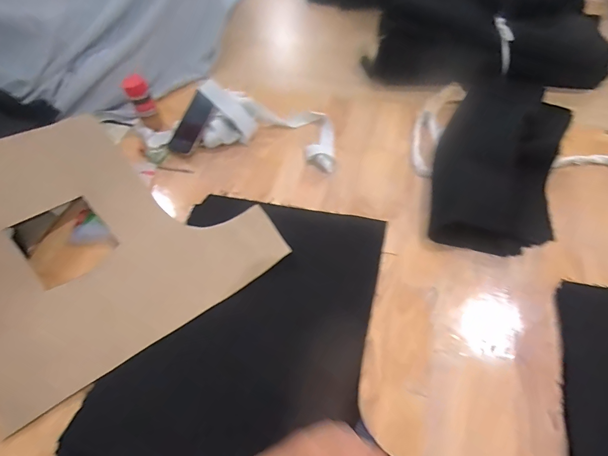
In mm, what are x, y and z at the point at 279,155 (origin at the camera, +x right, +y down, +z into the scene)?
(-47, -140, 684)

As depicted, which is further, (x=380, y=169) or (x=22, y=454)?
(x=380, y=169)

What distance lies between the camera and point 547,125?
634 mm

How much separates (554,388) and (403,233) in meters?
0.272

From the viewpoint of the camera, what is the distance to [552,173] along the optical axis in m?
0.606

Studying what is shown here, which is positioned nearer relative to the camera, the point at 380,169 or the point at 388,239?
the point at 388,239

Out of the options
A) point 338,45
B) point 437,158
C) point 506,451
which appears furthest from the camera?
point 338,45

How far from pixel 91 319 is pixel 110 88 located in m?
0.493

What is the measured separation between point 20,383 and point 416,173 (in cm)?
68.8

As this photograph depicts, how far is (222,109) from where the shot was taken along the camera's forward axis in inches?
27.07

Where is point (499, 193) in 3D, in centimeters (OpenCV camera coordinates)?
(29.9, -5.3, 54.7)

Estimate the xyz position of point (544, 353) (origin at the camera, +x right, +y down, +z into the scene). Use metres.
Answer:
(0.305, 0.159, 0.454)

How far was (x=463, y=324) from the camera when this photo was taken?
48.4 centimetres

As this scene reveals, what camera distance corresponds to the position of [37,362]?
1.699 feet

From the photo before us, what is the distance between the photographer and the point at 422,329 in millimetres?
489

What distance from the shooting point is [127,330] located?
0.559m

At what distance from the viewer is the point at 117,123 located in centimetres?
75.9

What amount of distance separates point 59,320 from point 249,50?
0.675 m

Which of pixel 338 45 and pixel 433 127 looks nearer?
pixel 433 127

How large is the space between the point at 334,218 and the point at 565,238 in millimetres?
355

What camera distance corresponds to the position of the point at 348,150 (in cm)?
67.3

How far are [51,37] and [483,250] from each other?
897mm

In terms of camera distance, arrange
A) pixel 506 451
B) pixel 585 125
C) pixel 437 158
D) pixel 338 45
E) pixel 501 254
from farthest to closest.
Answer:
pixel 338 45 → pixel 585 125 → pixel 437 158 → pixel 501 254 → pixel 506 451
